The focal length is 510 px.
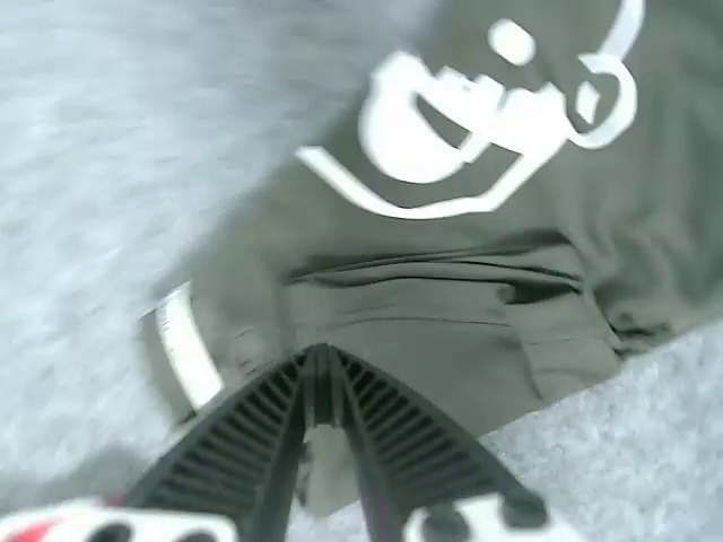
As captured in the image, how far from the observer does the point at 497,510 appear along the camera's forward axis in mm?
75

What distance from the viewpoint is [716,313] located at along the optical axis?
0.20 metres

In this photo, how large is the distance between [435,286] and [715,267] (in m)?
0.11

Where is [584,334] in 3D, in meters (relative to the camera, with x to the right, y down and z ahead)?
(0.091, 0.025, 0.207)

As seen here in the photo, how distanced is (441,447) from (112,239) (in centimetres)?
17.6

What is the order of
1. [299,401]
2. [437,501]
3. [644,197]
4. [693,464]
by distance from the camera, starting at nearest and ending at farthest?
[437,501]
[299,401]
[644,197]
[693,464]

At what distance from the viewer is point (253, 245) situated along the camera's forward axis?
0.671ft

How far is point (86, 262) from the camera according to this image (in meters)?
0.22

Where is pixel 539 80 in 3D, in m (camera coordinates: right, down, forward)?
(0.065, -0.070, 0.186)

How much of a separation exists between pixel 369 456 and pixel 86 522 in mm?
45

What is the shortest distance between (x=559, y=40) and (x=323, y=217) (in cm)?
10.6

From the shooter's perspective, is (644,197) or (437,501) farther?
(644,197)

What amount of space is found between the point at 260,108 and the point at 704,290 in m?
0.19

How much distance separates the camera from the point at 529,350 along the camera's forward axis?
210 mm

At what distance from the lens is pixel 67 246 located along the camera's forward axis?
217 millimetres

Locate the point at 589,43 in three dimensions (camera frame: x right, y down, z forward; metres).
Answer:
(0.081, -0.081, 0.181)

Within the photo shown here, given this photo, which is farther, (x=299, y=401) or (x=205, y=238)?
(x=205, y=238)

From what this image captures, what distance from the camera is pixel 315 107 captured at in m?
0.19

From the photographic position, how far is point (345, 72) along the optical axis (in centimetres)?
19.0

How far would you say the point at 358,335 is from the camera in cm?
21.2

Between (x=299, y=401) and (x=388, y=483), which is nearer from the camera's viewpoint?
(x=388, y=483)

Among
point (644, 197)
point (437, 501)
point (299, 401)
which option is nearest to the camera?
point (437, 501)

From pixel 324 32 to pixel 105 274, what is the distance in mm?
134
